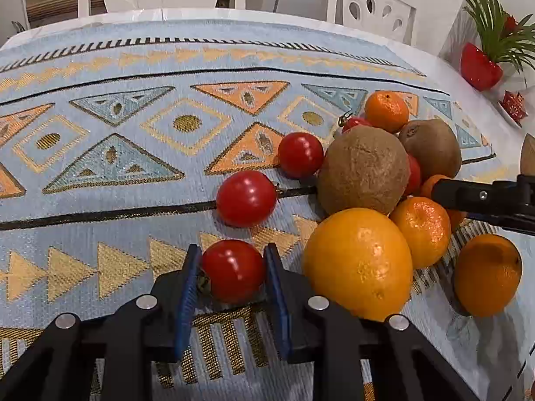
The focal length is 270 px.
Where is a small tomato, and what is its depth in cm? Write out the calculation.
Pixel: (246, 199)
Edges: (216, 199), (277, 199)
Size in the image = 277 - 216 = 61 px
Real size ≈ 3.0 cm
Depth = focal length * real size / size in the image = 270 * 3.0 / 61 = 13.3 cm
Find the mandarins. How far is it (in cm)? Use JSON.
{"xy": [424, 232], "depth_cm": 12.2}
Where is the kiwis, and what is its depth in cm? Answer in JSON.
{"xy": [365, 175], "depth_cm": 12.5}
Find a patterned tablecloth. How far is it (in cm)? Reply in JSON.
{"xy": [55, 212], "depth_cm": 12.6}
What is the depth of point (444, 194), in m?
0.13
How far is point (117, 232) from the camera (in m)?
0.13
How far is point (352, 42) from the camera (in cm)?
38.4
